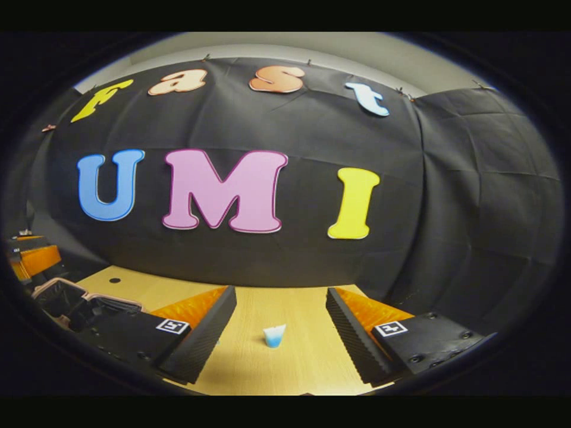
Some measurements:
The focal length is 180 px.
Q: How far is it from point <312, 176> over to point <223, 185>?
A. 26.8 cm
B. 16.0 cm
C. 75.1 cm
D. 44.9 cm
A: A
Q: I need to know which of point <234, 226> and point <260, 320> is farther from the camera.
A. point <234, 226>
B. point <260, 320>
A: A
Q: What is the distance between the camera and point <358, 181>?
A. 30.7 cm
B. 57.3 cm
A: B
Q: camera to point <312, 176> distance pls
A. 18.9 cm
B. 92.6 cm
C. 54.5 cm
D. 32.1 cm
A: C
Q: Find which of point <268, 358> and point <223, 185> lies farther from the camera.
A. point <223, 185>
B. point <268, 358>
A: A
